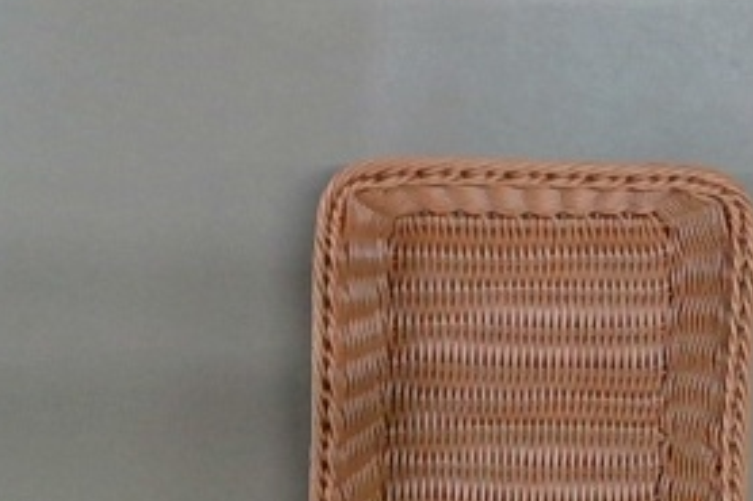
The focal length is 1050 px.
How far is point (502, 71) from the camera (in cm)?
63.1
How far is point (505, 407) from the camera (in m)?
0.637
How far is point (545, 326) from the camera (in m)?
0.636
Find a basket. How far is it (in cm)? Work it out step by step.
Pixel: (532, 329)
Opposite edges: (316, 457), (744, 466)
Size in the image = √((744 - 316)² + (466 - 457)²) = 428 px
Physical size ≈ 23.9 cm
Distance from the camera = focal length · physical size / size in the image = 1050 · 23.9 / 428 = 58.6 cm
